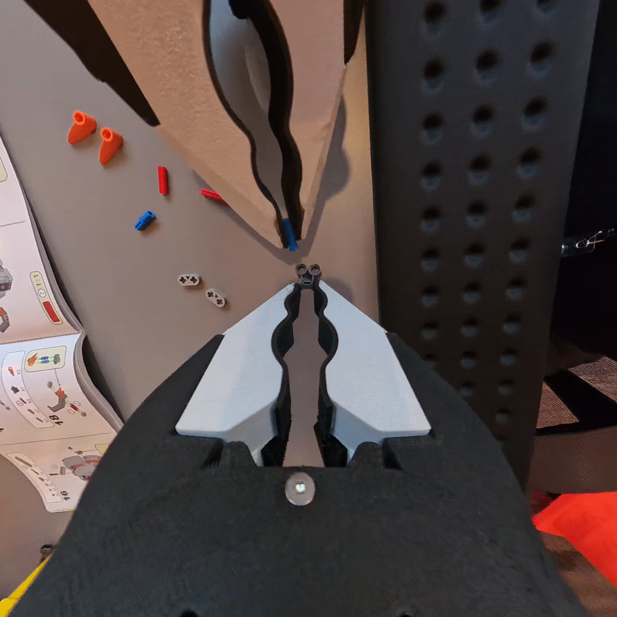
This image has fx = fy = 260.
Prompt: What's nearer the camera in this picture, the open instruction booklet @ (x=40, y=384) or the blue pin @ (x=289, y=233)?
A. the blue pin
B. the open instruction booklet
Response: A. the blue pin

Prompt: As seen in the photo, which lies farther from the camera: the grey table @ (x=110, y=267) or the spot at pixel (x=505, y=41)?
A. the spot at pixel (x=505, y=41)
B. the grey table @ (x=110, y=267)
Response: B. the grey table @ (x=110, y=267)

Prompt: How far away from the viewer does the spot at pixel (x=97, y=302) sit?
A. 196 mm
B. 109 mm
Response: A. 196 mm

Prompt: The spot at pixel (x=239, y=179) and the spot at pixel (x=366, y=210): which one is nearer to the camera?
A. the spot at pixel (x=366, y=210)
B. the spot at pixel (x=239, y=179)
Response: B. the spot at pixel (x=239, y=179)

